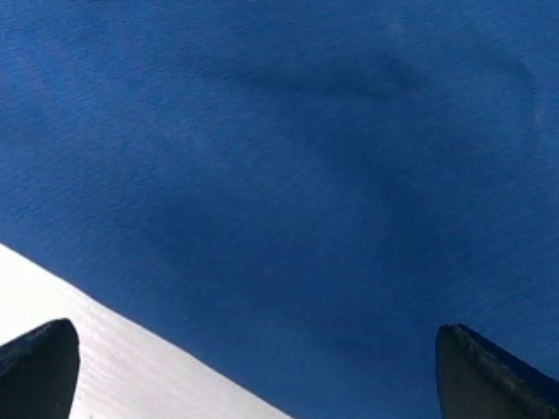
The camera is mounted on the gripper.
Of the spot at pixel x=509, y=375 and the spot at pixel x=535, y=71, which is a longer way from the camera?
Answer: That would be the spot at pixel x=535, y=71.
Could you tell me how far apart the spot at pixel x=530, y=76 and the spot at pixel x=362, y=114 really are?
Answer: 0.045 metres
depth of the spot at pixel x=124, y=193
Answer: Looks like 0.197 metres.
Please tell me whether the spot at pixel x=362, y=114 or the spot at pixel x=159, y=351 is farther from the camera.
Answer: The spot at pixel x=159, y=351 sits farther back.
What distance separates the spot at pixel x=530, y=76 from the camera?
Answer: Maybe 0.178 metres.
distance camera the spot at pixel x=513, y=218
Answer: It's about 0.191 metres away.
